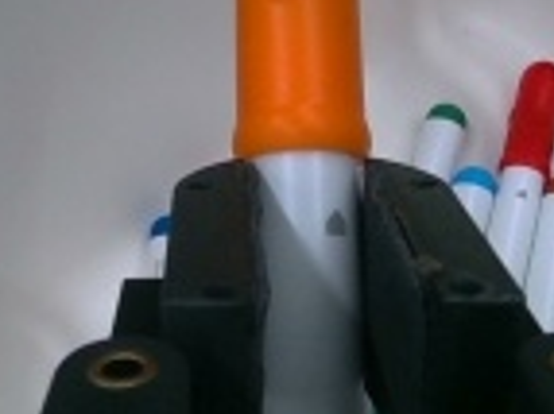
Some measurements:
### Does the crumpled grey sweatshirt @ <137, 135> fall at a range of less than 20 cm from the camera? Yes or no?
crumpled grey sweatshirt not visible

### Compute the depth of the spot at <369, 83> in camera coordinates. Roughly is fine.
approximately 31 cm

